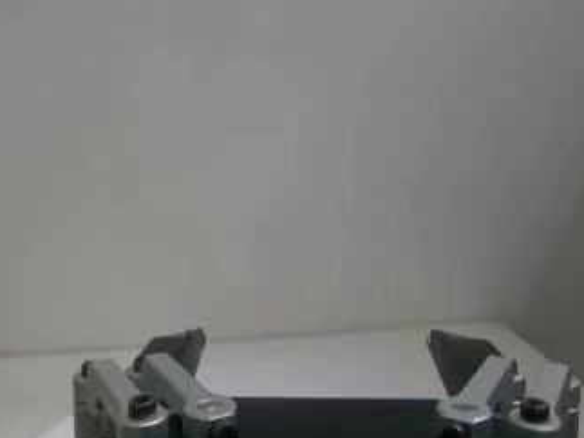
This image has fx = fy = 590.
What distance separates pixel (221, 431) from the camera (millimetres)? About 145 mm.
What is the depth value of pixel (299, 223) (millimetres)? About 723 mm.
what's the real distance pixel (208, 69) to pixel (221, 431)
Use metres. About 0.599 m.
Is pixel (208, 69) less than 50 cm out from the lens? No.
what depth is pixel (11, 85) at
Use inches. About 27.0 in.
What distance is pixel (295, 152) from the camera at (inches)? About 28.0 in.
